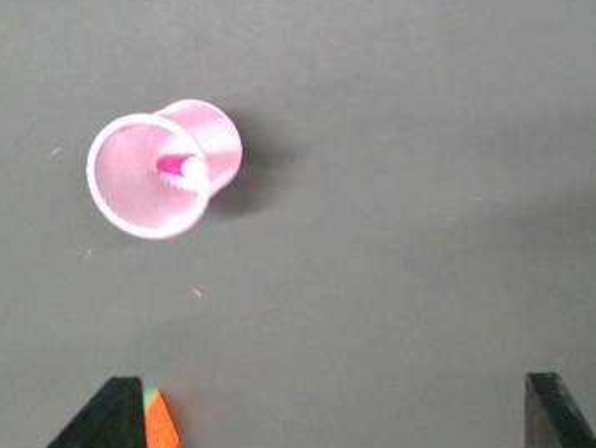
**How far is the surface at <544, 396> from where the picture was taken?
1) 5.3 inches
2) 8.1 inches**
1

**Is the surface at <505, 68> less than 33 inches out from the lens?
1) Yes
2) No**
1

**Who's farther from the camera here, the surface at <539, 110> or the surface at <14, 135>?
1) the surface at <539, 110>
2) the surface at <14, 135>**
2

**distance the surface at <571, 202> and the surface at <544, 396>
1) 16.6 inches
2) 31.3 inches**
1

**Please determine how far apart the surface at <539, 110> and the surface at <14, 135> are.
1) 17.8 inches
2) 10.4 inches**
1

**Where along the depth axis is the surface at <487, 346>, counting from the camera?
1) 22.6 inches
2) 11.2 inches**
1

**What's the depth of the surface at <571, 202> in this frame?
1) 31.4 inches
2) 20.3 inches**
2

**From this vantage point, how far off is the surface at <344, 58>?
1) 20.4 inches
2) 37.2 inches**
1

